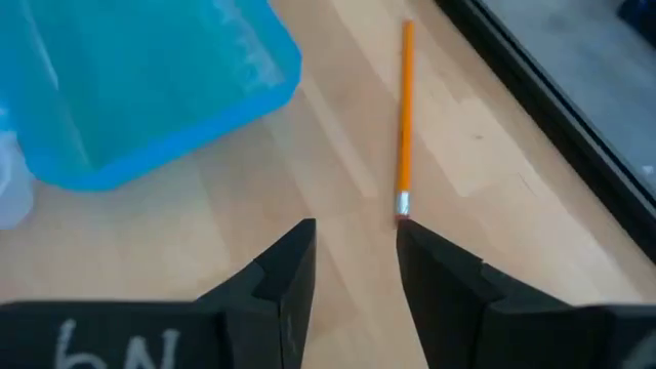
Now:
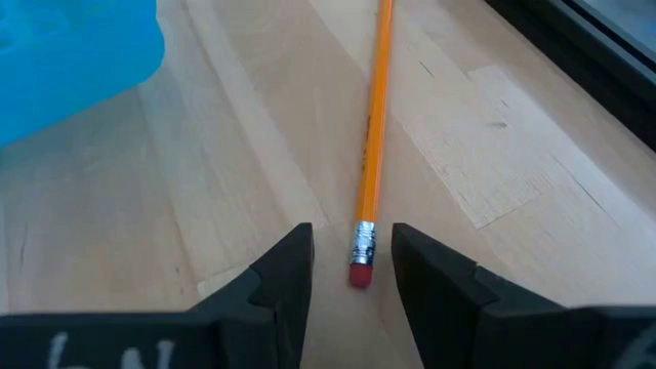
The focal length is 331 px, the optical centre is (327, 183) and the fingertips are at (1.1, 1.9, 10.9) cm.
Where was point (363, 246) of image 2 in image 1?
[403, 205]
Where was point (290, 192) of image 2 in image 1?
[357, 173]
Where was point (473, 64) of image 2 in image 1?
[464, 96]
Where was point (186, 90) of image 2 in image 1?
[292, 114]
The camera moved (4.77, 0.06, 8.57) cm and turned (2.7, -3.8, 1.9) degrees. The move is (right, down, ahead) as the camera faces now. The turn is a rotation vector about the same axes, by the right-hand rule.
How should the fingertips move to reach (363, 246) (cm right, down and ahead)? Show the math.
Same point in image 1: (403, 205)
Lens distortion: small
Without the rotation = (403, 205) rotated by (-2.7, 3.8, -1.9) degrees = (428, 218)
Shift in x = 428 − 363 = 65 px
Pixels from centre = 428 − 327 = 101 px
Depth = (focal length × move right − pixels from centre × move ahead) ÷ shift = (331 × 4.77 − 101 × 8.57) ÷ 65 = (1578.87 − 865.57) ÷ 65 = 713.3 ÷ 65 = 11.0 cm
Right of the camera = (x − centre x) × depth ÷ focal length = (363 − 327) × 11.0 ÷ 331 = 1.2 cm
Down from the camera = (y − centre y) × depth ÷ focal length = (246 − 183) × 11.0 ÷ 331 = 2.1 cm
Offset = (right, down, depth) − fingertips = (1.2, 2.1, 11.0) − (1.1, 1.9, 10.9) = (0.1, 0.2, 0.1) cm
Between the fingers? yes
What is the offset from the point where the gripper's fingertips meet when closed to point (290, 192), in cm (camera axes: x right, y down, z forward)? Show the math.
Same point in image 1: (357, 173)
Lens distortion: small
Without the rotation = (357, 173) rotated by (-2.7, 3.8, -1.9) degrees = (379, 187)
Shift in x = 379 − 290 = 89 px
Pixels from centre = 379 − 327 = 52 px
Depth = (focal length × move right − pixels from centre × move ahead) ÷ shift = (331 × 4.77 − 52 × 8.57) ÷ 89 = (1578.87 − 445.64) ÷ 89 = 1133.23 ÷ 89 = 12.7 cm
Right of the camera = (x − centre x) × depth ÷ focal length = (290 − 327) × 12.7 ÷ 331 = -1.4 cm
Down from the camera = (y − centre y) × depth ÷ focal length = (192 − 183) × 12.7 ÷ 331 = 0.3 cm
Offset = (right, down, depth) − fingertips = (-1.4, 0.3, 12.7) − (1.1, 1.9, 10.9) = (-2.5, -1.6, 1.8) cm
Between the fingers? no
